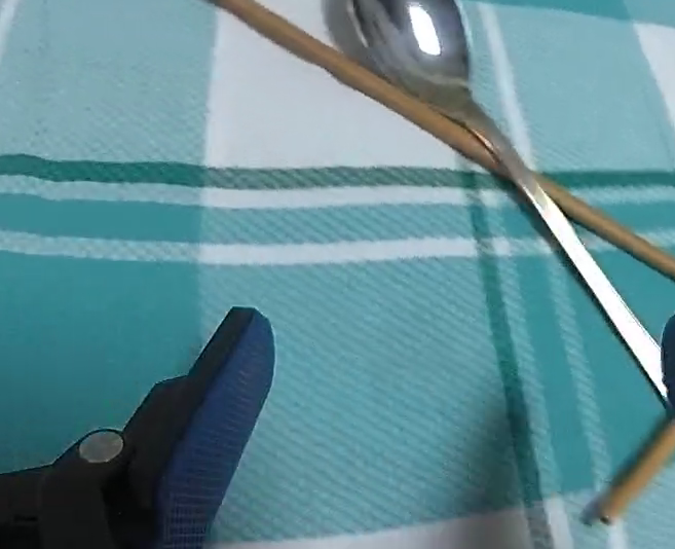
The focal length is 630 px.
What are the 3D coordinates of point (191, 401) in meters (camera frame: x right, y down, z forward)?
(-0.022, 0.019, 0.092)

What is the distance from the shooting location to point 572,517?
0.495 feet

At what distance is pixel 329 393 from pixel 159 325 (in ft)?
0.147

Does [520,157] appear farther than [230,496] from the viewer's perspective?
Yes

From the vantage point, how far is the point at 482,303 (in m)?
0.171

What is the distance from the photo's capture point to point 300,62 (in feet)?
0.630

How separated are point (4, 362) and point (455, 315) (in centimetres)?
11.9

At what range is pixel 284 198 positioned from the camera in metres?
0.174

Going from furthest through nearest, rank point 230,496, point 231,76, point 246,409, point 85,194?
point 231,76
point 85,194
point 230,496
point 246,409

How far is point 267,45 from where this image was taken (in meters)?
0.192

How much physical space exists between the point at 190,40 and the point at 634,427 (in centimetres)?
17.7

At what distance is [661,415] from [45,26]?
0.224m

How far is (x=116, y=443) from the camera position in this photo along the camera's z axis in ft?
0.271

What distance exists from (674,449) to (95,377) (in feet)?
0.512

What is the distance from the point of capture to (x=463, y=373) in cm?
16.2

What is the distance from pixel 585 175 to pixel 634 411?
7.9 centimetres

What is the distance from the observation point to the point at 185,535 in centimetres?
8.2

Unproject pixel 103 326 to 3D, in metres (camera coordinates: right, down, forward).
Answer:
(-0.059, 0.015, 0.152)

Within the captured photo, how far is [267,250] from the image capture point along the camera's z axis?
0.167 meters

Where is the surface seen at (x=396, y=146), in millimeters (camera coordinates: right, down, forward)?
(17, -38, 186)

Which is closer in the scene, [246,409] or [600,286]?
[246,409]

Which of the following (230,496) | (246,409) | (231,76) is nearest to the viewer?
(246,409)

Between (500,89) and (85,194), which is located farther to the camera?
(500,89)
